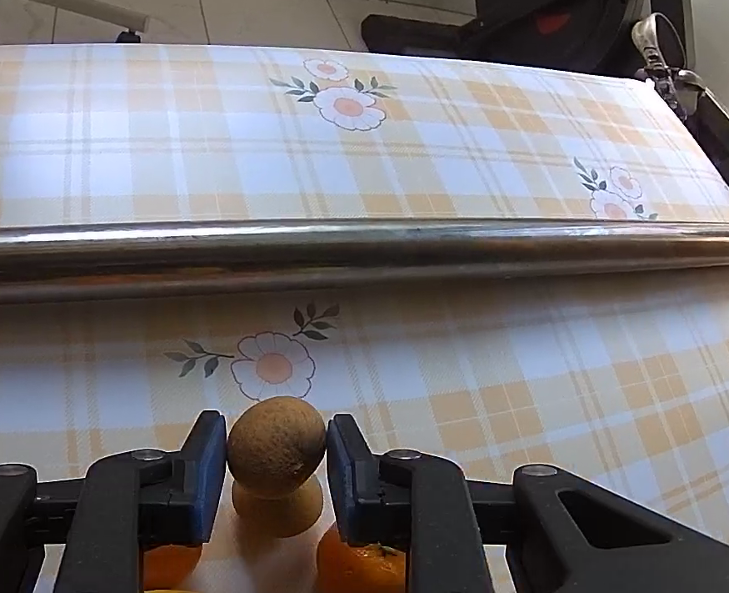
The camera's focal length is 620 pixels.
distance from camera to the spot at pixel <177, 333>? It's about 22.2 centimeters away.
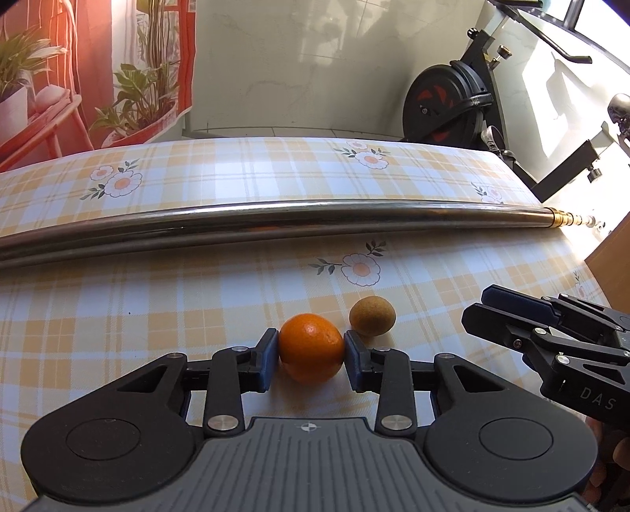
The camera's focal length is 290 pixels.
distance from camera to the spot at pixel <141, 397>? It's about 6.2 centimeters away.
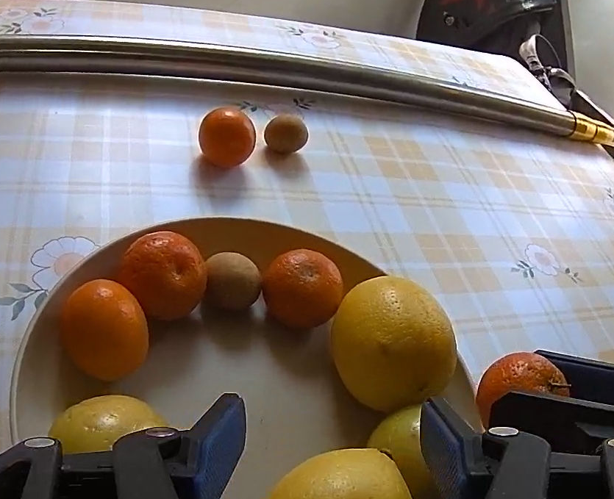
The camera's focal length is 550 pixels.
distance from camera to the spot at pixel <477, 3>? It's about 126.2 centimeters away.
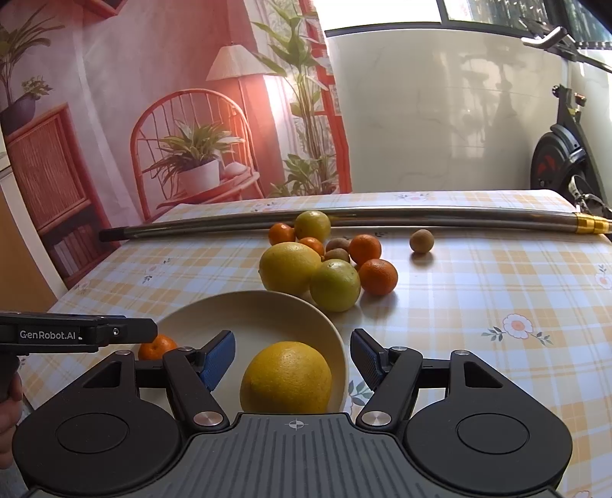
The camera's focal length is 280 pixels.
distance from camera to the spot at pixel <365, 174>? It's about 137.6 centimeters away.
